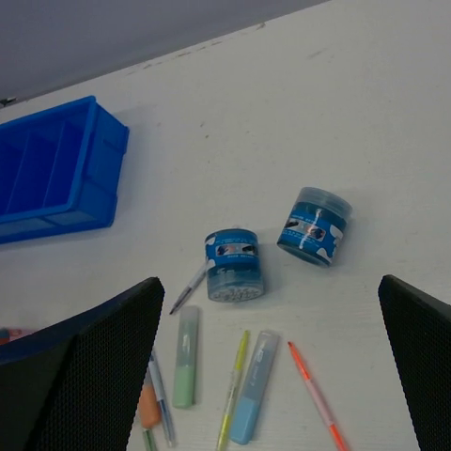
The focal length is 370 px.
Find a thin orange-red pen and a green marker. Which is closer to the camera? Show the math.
Thin orange-red pen: pixel (324, 411), depth ≈ 37.6 cm
Green marker: pixel (188, 314), depth ≈ 46.4 cm
Compare the depths: 37.6 < 46.4
Answer: thin orange-red pen
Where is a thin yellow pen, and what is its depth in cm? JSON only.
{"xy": [236, 375], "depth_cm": 42.1}
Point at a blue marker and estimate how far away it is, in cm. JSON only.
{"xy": [257, 376], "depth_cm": 40.2}
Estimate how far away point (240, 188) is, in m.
0.514
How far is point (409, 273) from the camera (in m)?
0.395
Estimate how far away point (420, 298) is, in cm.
11.2
